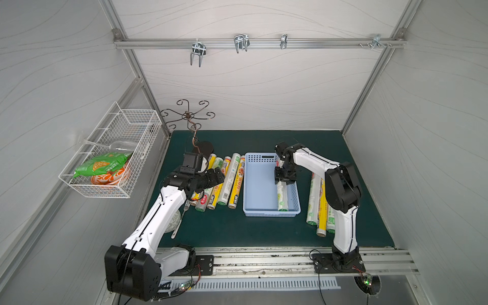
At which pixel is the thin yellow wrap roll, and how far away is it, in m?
(234, 197), 0.902 m
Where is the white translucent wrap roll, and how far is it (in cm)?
(223, 200), 88.8 cm
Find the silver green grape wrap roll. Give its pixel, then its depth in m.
(203, 204), 0.877 m
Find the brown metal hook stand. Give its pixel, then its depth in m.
(188, 116), 0.862 m
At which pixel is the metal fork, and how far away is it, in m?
(187, 203), 0.910 m
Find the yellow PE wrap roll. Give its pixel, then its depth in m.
(216, 191), 0.921 m
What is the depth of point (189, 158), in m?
0.613
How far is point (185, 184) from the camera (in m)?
0.537
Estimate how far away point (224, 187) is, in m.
0.929
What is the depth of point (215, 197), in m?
0.902
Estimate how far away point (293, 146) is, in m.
0.751
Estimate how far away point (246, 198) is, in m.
0.928
